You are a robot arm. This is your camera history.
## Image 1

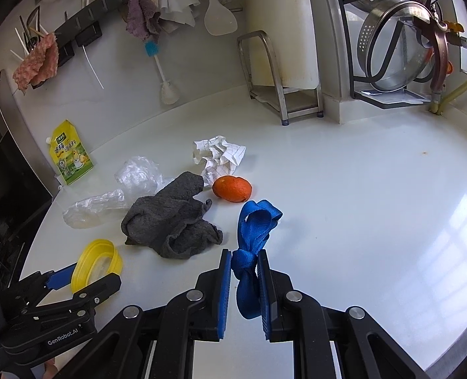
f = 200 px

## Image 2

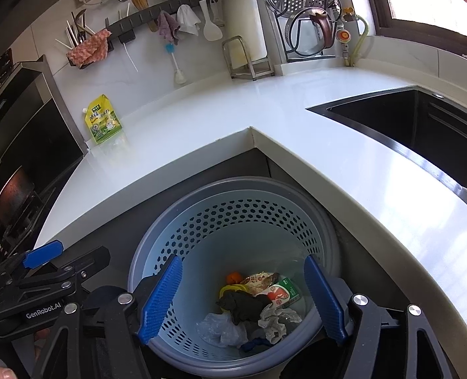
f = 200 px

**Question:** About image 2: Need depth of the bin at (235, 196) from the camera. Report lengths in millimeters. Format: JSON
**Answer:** {"answer_mm": 323}

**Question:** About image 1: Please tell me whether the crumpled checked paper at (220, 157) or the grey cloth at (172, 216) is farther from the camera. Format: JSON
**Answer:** {"answer": "crumpled checked paper"}

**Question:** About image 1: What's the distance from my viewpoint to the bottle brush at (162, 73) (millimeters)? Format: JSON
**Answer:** {"answer_mm": 423}

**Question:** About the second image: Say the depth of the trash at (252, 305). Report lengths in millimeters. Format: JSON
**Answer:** {"answer_mm": 339}

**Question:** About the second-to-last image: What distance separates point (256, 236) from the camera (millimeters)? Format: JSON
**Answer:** {"answer_mm": 118}

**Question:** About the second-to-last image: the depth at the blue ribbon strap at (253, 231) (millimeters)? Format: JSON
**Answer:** {"answer_mm": 119}

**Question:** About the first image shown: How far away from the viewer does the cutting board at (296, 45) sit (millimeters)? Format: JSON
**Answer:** {"answer_mm": 198}

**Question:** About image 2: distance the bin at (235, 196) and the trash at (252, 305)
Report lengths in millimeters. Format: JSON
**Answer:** {"answer_mm": 211}

